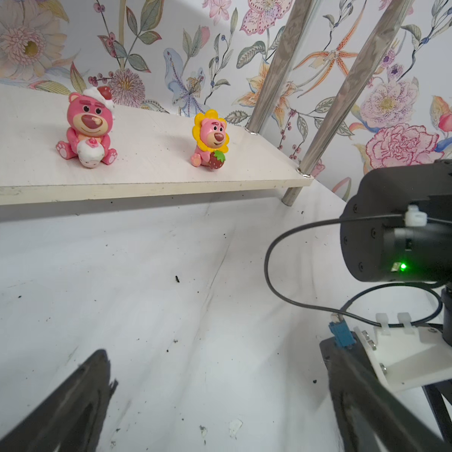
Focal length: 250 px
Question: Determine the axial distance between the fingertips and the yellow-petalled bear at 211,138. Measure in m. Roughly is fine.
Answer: 0.26 m.

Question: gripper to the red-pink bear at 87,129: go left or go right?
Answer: Left.

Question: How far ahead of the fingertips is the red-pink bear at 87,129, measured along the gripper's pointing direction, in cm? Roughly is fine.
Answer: 17 cm.

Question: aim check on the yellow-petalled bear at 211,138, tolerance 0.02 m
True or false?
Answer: False.

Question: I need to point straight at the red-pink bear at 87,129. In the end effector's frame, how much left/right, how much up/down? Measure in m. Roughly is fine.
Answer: Left by 0.11 m / up by 0.05 m.

